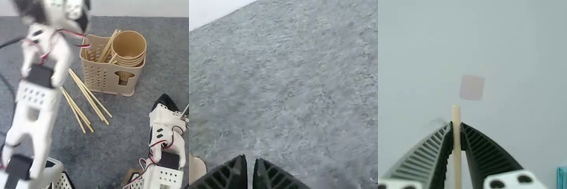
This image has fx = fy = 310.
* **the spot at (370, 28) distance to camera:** 29 centimetres
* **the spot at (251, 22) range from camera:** 35 centimetres
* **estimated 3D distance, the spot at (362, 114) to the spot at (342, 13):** 12 centimetres
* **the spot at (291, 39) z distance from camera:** 31 centimetres
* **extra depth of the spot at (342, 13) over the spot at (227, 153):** 7 centimetres
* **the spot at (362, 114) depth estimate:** 23 centimetres
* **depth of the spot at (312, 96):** 26 centimetres
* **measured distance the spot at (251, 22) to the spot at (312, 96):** 14 centimetres
